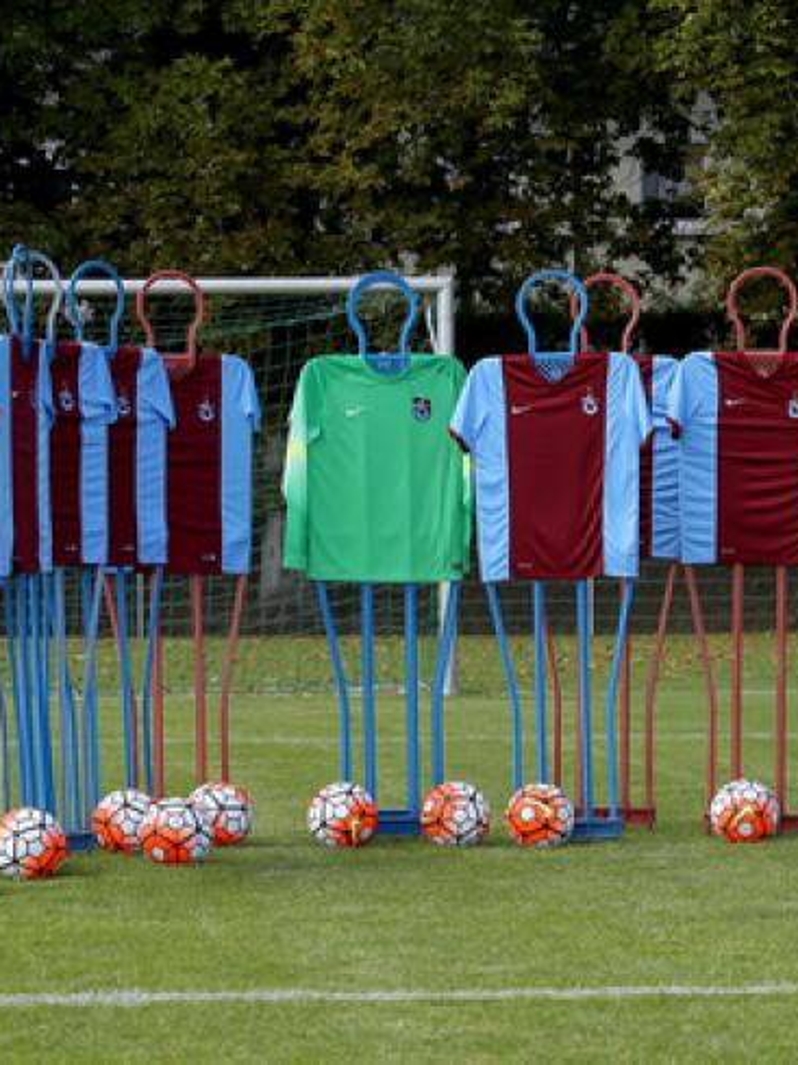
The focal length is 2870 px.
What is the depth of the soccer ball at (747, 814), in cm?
1114.1
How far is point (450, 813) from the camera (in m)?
11.125
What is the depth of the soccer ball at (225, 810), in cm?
1115.6
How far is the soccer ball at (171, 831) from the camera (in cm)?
1054.7
